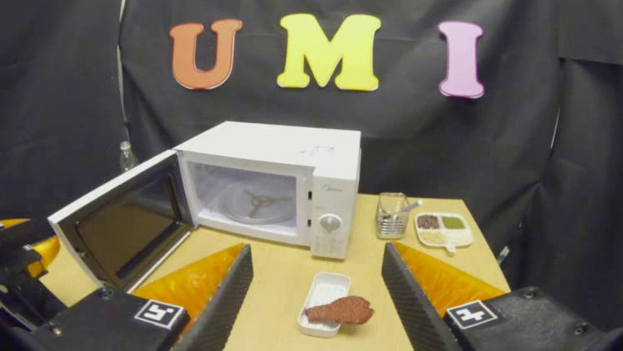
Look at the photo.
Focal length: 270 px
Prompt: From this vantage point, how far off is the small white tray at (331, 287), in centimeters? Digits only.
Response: 48.5

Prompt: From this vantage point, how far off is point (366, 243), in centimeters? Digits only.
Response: 64.2

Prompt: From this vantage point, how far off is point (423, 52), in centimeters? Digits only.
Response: 77.4

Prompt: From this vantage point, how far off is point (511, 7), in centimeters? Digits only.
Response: 59.8

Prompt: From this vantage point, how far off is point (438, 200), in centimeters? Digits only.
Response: 81.5

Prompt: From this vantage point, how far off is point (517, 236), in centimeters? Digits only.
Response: 97.0

